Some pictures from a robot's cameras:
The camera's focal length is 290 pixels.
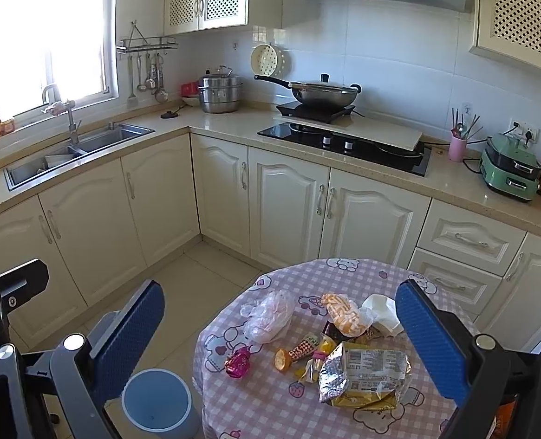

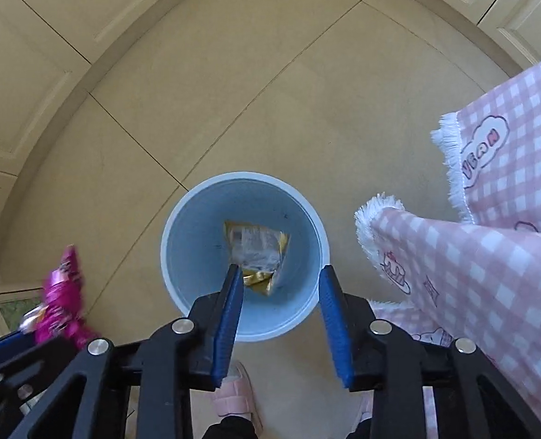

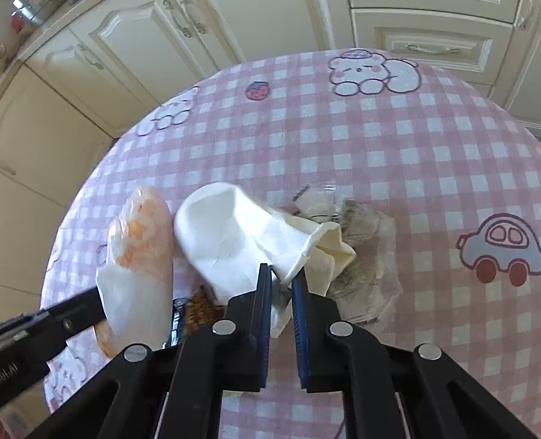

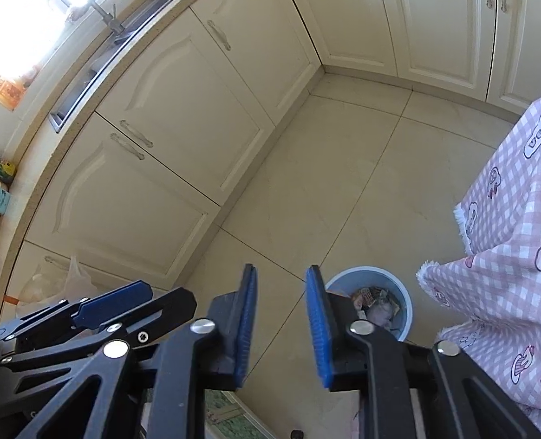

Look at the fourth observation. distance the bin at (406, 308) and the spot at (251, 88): about 92.1cm
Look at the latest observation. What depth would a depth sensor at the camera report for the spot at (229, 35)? about 82.5cm
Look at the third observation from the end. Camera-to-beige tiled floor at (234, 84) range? about 68.2cm
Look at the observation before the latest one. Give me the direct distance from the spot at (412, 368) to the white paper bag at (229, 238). about 10.7cm
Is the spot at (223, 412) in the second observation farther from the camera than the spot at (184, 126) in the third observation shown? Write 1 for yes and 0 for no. 1
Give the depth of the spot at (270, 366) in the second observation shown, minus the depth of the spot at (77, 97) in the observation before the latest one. -33.4cm
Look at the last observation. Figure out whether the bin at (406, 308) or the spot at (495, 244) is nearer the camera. the spot at (495, 244)
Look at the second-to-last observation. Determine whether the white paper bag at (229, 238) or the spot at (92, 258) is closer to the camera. the white paper bag at (229, 238)
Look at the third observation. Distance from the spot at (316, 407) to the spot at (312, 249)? about 10.9cm
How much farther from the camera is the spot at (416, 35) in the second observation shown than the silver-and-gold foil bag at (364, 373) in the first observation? 26.5cm
